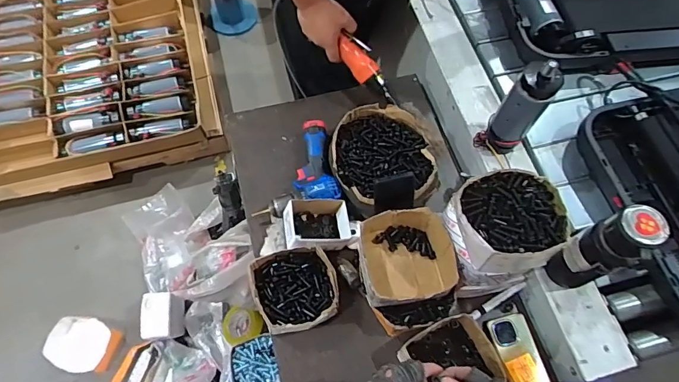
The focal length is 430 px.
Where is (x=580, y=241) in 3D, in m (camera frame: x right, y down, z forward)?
(0.399, 0.084, 0.710)

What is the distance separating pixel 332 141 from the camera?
0.931 m

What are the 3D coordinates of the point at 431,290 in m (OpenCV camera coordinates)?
(0.166, 0.179, 0.777)

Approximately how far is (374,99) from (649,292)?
2.236 ft

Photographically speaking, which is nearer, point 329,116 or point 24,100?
point 329,116

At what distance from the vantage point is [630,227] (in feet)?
2.018

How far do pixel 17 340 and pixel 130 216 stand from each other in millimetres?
522

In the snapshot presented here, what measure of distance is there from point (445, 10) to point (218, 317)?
3.656 feet

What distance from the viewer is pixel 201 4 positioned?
6.620 ft

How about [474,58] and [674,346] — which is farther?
[474,58]

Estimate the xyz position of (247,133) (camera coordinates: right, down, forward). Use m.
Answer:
(-0.219, -0.138, 1.028)

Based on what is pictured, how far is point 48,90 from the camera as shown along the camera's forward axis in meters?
1.584

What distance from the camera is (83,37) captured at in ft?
5.483

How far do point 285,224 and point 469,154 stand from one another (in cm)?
45.5

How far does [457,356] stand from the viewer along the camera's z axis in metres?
0.809

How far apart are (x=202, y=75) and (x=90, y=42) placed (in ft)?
1.429

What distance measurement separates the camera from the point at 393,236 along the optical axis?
807 millimetres

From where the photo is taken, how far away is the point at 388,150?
0.929 meters

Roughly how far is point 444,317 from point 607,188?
450 millimetres

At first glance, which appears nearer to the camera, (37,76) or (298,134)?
(298,134)

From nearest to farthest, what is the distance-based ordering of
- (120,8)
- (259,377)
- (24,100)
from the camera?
1. (259,377)
2. (24,100)
3. (120,8)

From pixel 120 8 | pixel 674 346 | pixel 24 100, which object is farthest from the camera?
pixel 120 8

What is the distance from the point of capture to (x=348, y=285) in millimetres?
844
